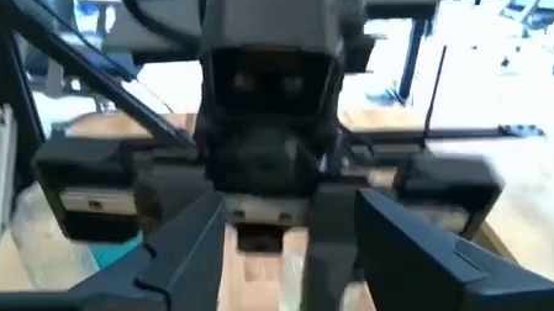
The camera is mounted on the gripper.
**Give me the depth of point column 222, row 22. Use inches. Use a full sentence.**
Point column 222, row 22 is at a depth of 5.2 in.

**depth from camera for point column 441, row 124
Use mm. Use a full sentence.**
Point column 441, row 124 lies at roughly 655 mm from the camera.

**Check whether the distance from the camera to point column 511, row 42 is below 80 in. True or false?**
false

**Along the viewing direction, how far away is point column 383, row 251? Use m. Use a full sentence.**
Seen from the camera, point column 383, row 251 lies at a depth of 0.087 m.

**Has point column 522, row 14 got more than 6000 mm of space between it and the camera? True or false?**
false

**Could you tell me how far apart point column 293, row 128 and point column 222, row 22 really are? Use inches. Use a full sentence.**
Between point column 293, row 128 and point column 222, row 22, the distance is 2.1 in.

